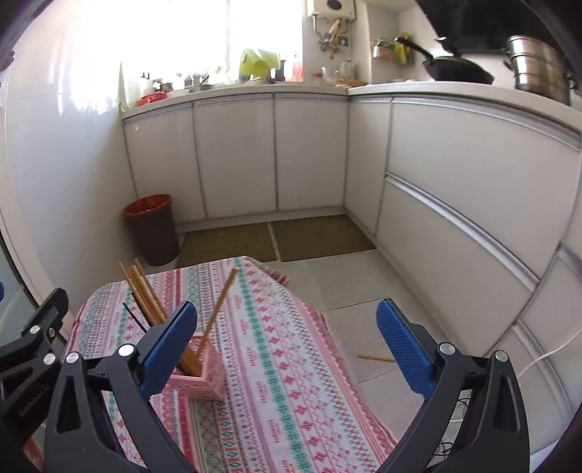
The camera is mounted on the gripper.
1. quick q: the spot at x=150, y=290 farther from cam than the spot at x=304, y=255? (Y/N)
N
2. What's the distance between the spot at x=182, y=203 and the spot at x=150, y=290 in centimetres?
~99.6cm
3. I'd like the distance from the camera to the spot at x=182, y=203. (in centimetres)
~115.5cm
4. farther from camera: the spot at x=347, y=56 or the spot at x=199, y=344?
The spot at x=347, y=56
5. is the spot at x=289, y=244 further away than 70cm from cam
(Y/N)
Y
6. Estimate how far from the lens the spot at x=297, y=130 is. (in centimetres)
~106.4cm
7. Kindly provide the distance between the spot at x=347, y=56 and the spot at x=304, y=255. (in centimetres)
~155.6cm
